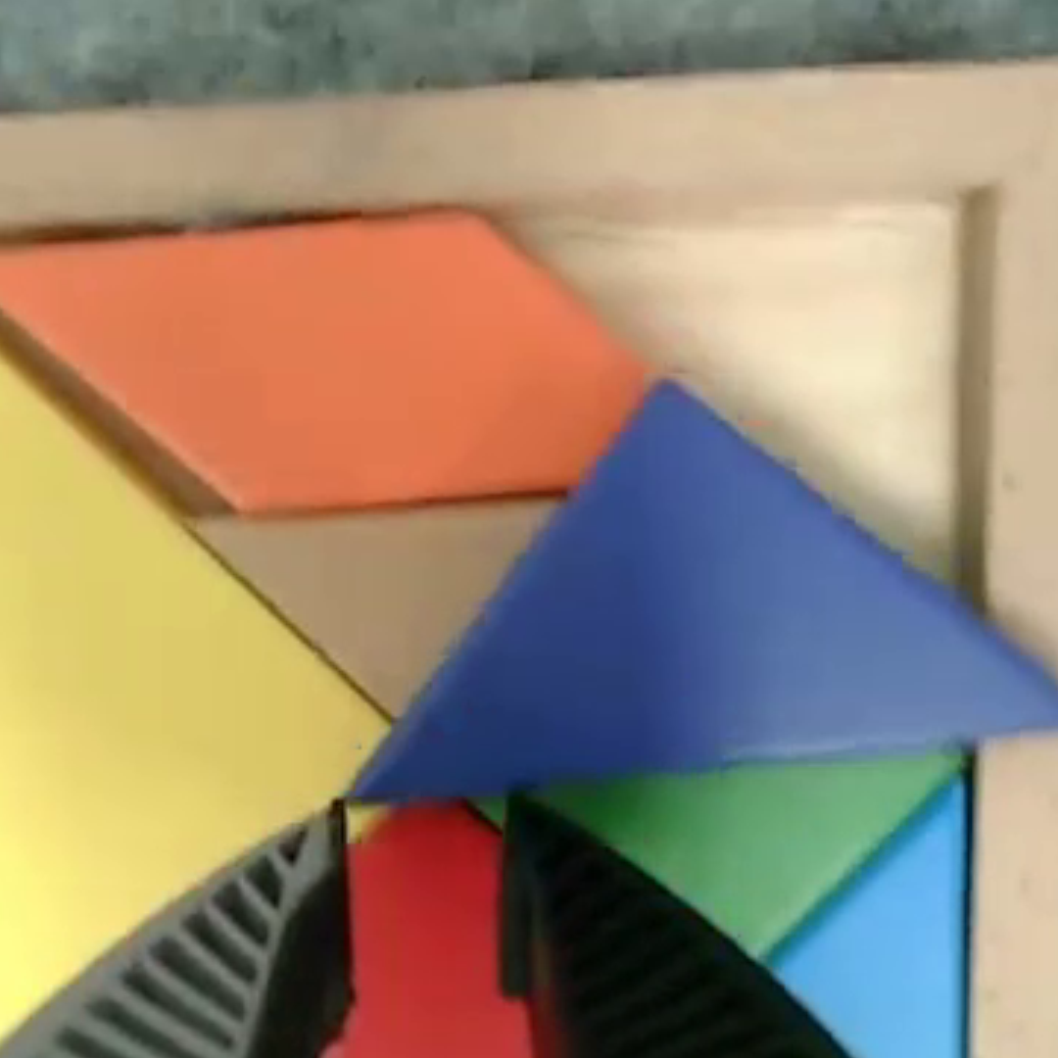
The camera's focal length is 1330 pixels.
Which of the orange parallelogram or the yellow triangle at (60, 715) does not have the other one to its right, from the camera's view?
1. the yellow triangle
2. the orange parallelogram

2

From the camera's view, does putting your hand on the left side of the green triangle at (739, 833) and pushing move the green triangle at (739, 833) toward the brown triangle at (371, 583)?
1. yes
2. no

2

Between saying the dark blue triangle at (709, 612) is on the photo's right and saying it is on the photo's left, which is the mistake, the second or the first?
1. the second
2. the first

1

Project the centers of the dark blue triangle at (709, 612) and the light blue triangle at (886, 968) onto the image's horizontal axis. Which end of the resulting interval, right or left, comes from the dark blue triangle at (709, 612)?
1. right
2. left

2

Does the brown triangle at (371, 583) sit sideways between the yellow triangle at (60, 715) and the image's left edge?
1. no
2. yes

1

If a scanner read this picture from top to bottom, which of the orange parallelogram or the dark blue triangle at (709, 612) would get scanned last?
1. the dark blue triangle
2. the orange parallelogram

1

